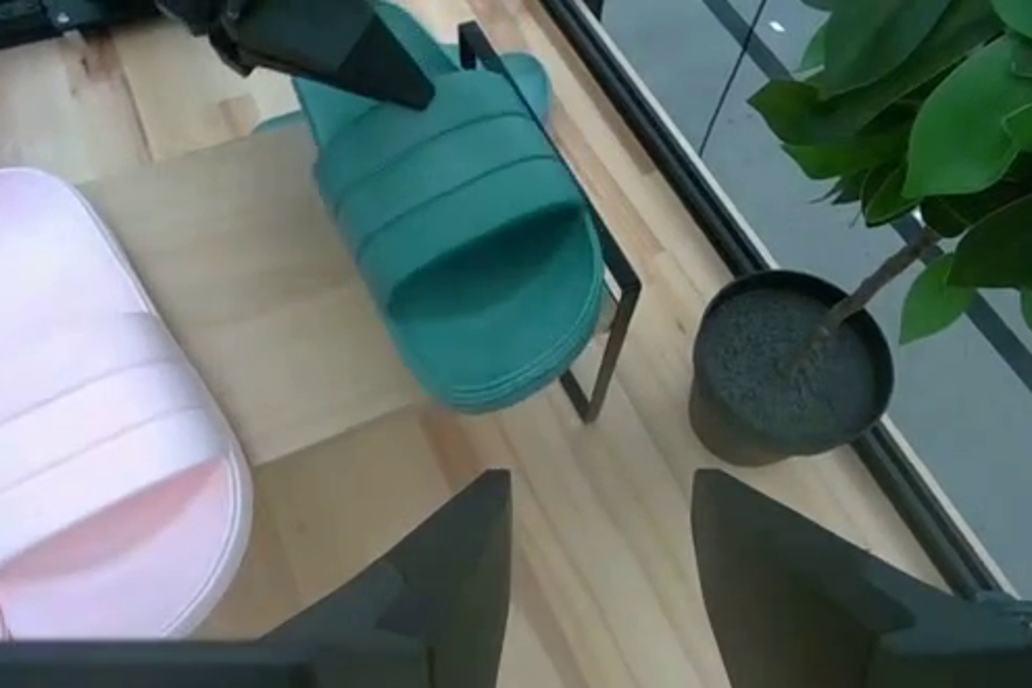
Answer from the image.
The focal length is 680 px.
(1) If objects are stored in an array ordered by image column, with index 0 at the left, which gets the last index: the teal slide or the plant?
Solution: the plant
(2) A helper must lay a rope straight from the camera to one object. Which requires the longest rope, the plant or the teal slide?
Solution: the teal slide
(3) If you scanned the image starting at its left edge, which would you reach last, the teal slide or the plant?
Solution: the plant
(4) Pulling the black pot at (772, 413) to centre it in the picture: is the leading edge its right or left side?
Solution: left
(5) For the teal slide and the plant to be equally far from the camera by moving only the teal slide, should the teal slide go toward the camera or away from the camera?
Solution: toward the camera
